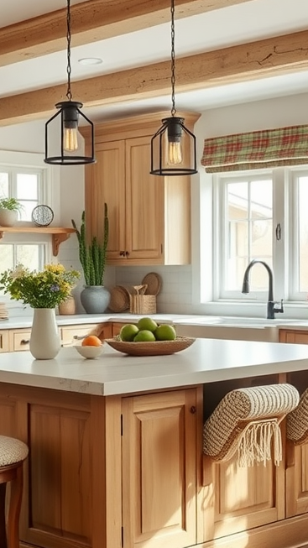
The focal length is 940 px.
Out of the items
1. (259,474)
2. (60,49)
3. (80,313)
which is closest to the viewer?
(259,474)

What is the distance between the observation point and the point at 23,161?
7802 mm

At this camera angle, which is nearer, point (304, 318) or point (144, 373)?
point (144, 373)

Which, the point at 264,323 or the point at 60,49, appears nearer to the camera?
the point at 60,49

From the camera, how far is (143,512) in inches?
144

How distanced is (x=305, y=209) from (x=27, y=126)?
243 centimetres

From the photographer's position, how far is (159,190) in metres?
7.58

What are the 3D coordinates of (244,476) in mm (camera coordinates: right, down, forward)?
(402, 898, 4140)

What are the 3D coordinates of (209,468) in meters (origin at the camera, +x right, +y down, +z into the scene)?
(0.24, 0.83, 3.96)

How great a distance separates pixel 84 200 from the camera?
26.8ft

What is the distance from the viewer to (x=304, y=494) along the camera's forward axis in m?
4.46

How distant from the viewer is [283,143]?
23.2ft

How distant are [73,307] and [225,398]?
4.21 m

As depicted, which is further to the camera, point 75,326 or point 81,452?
point 75,326

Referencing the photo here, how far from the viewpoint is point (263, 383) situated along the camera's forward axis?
4.32 m

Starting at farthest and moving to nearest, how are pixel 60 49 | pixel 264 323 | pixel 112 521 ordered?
pixel 264 323 → pixel 60 49 → pixel 112 521

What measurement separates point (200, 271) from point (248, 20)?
294 centimetres

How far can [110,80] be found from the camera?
256 inches

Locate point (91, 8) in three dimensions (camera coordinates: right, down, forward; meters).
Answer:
(-0.31, -1.33, 4.75)

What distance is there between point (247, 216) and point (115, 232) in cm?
115

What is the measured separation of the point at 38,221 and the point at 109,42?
2564 mm

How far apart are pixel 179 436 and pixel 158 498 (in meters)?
0.26

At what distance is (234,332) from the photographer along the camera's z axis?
6737 millimetres
